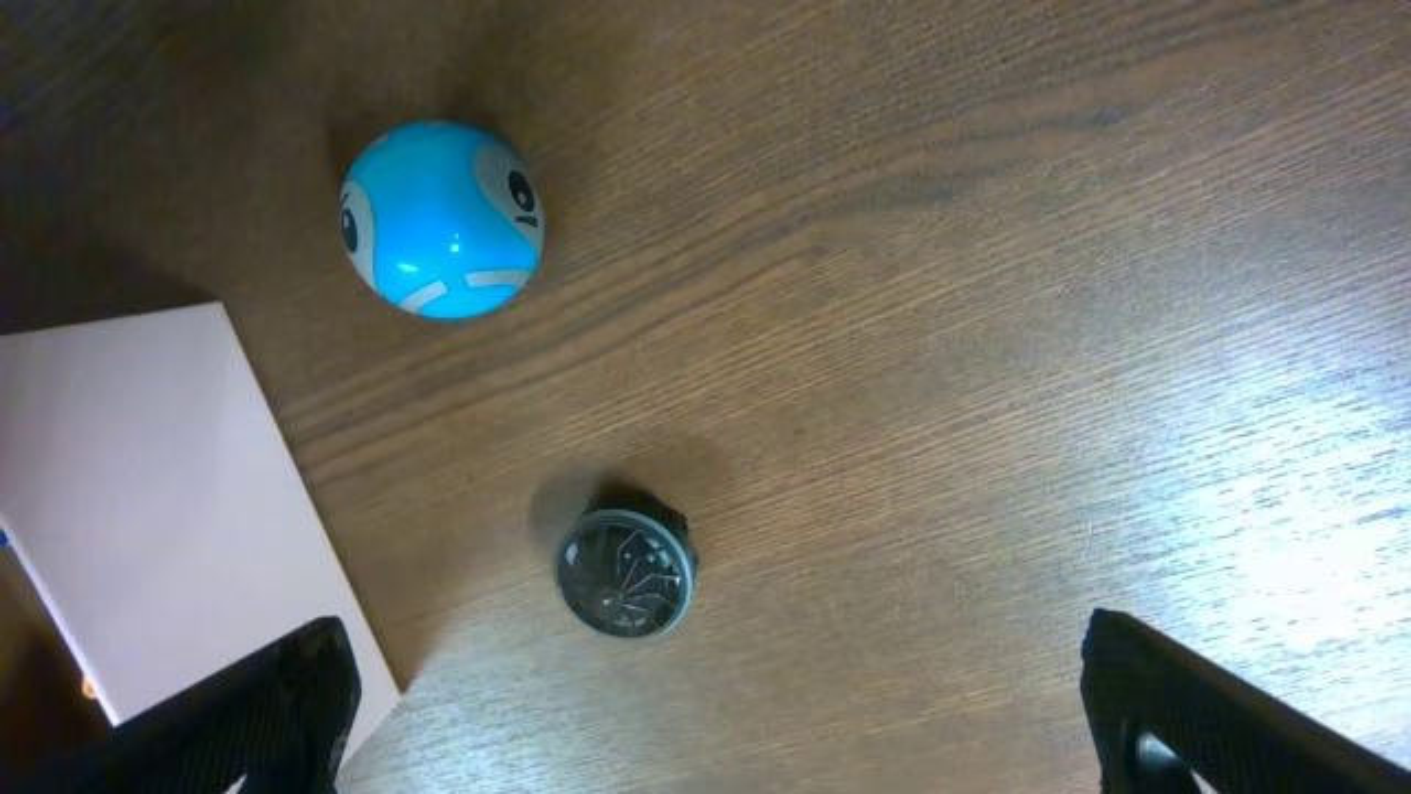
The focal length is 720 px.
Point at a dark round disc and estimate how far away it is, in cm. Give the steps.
Pixel: (629, 572)
Edges: (572, 528), (689, 606)
Size in the image = sqrt((689 - 572)**2 + (606 - 528)**2) = 141 px
True size ~ 5.1 cm
Distance = focal length * true size / size in the image = 720 * 5.1 / 141 = 26.0 cm
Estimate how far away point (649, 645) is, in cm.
29.2
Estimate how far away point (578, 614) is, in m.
0.27
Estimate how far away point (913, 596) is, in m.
0.27
